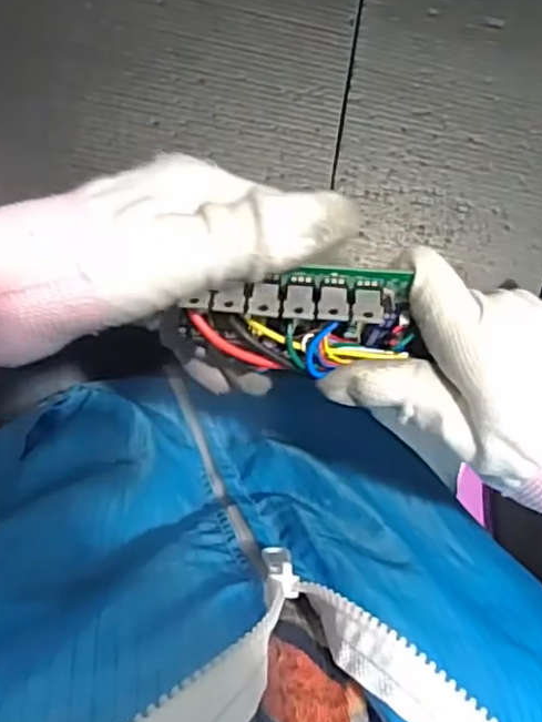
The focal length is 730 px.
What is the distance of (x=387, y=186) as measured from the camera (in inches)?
15.38

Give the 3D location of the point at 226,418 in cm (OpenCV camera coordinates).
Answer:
(-2.7, 3.5, 45.3)

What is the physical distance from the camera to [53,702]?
0.189 m

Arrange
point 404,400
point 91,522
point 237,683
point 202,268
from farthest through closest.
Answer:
point 91,522 → point 404,400 → point 202,268 → point 237,683

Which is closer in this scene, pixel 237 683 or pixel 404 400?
pixel 237 683

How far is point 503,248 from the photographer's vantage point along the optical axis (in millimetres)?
397

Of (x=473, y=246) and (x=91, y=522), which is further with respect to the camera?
(x=473, y=246)

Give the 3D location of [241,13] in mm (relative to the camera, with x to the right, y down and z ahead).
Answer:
(-16, -186, 383)

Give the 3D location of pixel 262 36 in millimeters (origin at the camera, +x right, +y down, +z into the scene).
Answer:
(-5, -175, 384)

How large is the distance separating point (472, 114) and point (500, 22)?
0.057m

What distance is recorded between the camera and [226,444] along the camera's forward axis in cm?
43.1

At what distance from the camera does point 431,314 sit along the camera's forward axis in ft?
0.795

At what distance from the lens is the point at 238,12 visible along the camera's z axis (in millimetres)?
383

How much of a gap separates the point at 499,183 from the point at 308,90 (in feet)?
0.385

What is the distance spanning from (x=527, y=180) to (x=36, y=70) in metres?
0.268

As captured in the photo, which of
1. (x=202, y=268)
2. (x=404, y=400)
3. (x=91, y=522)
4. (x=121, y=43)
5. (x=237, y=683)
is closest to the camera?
(x=237, y=683)

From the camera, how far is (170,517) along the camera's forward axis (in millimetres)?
357

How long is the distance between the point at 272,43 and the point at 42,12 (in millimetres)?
118

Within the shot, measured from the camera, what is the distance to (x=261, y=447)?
0.406 meters

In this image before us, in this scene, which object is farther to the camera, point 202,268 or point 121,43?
point 121,43

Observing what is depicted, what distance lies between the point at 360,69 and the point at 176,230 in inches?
9.16

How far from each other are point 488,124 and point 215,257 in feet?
0.829

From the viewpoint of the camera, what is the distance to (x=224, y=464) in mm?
412
